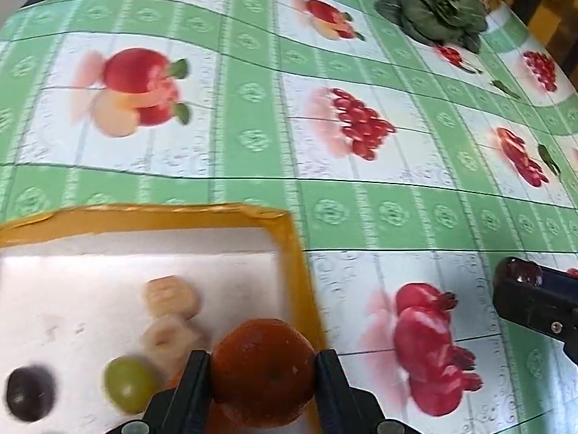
[INFO] width of the orange at <261, 368> in scene: 3 centimeters
[INFO] measured depth of the green grape at <129, 376>: 16 centimeters
[INFO] the orange at <261, 368> camera range: 10 centimeters
